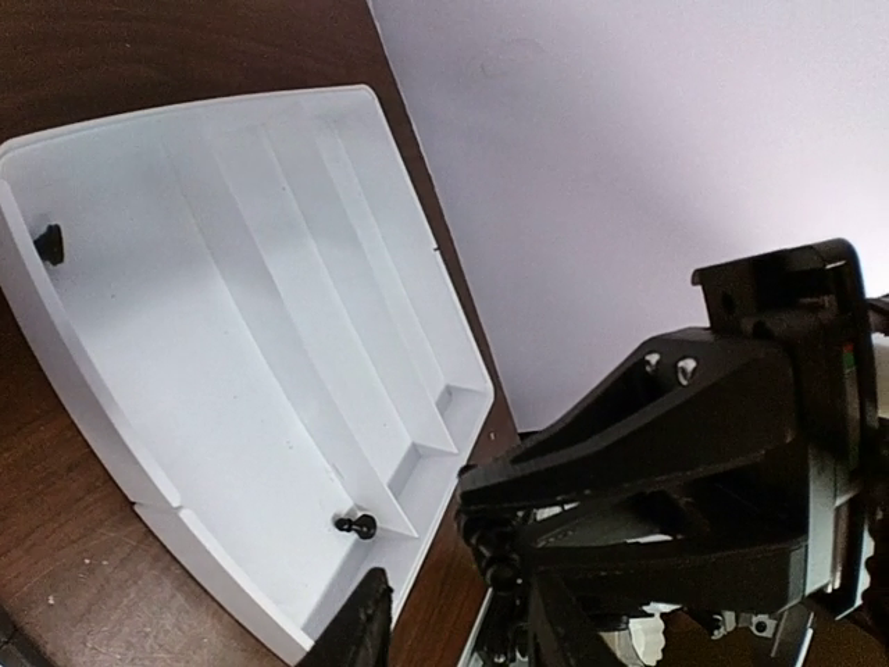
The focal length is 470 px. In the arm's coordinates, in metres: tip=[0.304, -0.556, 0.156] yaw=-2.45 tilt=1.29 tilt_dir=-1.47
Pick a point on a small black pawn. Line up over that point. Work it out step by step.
Small black pawn: pixel (363, 527)
Spot straight below the gripper: (153, 552)
Gap right in the picture ≈ 0.122 m
Gap up in the picture ≈ 0.033 m
Picture right, in the arm's axes = (cos(yaw), sin(yaw)) = (cos(-2.45), sin(-2.45)) = (-0.770, -0.638)
Picture up, in the arm's axes = (-sin(yaw), cos(yaw)) = (0.638, -0.770)
Move = gap right × picture right + gap up × picture up = 0.122 × (-0.770, -0.638) + 0.033 × (0.638, -0.770) = (-0.073, -0.103) m
Goal = tip + move = (0.304, -0.556) + (-0.073, -0.103) = (0.231, -0.659) m
Length of the move = √((-0.073)² + (-0.103)²) = 0.126 m
Lined up before moving (within 0.02 m)? 0.126 ≥ 0.02, so no
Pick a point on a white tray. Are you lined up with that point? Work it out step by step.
White tray: pixel (247, 332)
Spot straight below the gripper: (153, 552)
Gap right in the picture ≈ 0.023 m
Gap up in the picture ≈ 0.114 m
Picture right, in the arm's axes = (cos(yaw), sin(yaw)) = (cos(-2.45), sin(-2.45)) = (-0.770, -0.638)
Picture up, in the arm's axes = (-sin(yaw), cos(yaw)) = (0.638, -0.770)
Move = gap right × picture right + gap up × picture up = 0.023 × (-0.770, -0.638) + 0.114 × (0.638, -0.770) = (0.055, -0.102) m
Goal = tip + move = (0.304, -0.556) + (0.055, -0.102) = (0.359, -0.658) m
Length of the move = √(0.055² + (-0.102)²) = 0.116 m
Lined up (within 0.02 m)? 0.116 ≥ 0.02, so no
